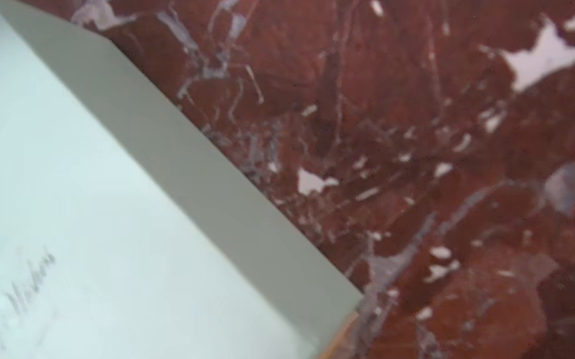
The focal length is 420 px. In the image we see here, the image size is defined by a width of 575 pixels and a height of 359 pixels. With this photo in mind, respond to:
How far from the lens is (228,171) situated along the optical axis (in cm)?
10.1

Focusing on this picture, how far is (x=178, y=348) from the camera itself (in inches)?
2.84

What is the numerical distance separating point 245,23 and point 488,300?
7.9 cm

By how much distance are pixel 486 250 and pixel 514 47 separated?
0.121 feet

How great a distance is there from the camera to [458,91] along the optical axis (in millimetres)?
88

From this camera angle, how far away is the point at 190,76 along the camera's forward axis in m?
0.111

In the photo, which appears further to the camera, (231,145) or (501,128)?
(231,145)

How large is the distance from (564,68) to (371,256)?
49 millimetres

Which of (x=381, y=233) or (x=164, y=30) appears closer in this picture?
(x=381, y=233)

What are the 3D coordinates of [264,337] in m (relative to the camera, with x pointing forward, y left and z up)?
(0.066, 0.004, -0.024)

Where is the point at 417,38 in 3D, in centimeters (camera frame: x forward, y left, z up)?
(9.1, -2.7, 2.6)

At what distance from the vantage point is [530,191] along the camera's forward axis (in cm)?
8.2

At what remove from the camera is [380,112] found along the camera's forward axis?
93 millimetres

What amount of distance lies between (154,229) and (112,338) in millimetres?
22

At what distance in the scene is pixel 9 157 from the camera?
9.0 cm

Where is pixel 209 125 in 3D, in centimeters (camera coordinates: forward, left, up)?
(10.9, 2.0, 1.2)

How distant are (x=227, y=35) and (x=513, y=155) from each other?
69 mm

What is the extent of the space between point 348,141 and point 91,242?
5.7 centimetres

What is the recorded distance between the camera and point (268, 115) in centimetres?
10.3

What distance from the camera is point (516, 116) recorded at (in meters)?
0.084

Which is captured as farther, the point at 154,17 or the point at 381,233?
the point at 154,17
